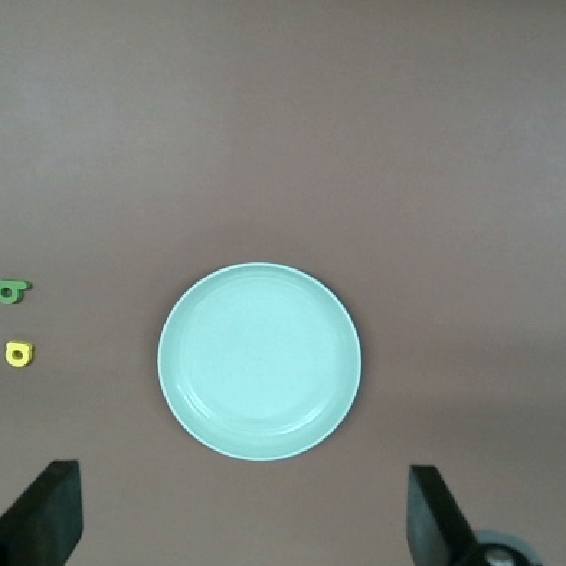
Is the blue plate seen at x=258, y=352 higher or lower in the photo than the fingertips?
higher
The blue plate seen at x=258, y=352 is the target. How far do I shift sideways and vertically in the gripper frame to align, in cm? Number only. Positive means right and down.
(-1.3, 6.4)
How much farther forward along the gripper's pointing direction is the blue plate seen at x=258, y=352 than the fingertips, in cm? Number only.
39.3
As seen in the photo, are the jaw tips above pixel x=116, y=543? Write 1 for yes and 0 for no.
1
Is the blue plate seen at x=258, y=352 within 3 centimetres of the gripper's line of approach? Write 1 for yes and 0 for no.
0
